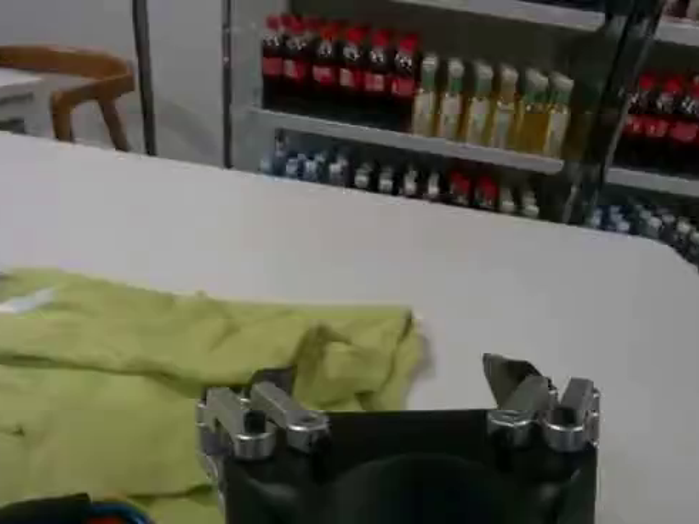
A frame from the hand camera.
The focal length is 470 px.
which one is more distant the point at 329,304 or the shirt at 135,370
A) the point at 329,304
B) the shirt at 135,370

A)

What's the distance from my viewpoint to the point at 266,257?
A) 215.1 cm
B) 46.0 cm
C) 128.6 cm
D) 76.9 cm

B)

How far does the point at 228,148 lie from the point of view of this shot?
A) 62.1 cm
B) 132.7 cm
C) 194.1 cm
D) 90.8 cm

B)

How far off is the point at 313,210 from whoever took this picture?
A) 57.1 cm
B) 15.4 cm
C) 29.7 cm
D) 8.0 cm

A)

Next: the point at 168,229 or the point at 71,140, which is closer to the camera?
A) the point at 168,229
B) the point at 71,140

A)

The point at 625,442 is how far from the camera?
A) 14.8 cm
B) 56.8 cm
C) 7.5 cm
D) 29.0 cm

D)

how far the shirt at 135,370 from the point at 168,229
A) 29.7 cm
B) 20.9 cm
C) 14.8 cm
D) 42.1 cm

B)

